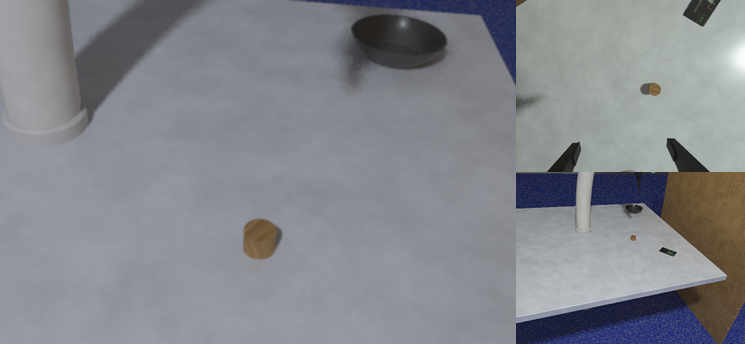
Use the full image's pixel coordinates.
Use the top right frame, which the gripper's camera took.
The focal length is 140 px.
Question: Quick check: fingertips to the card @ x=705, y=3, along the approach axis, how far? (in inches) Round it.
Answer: roughly 11in

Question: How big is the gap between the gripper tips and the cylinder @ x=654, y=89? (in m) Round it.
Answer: roughly 0.26m

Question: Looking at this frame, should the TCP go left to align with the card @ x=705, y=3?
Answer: no

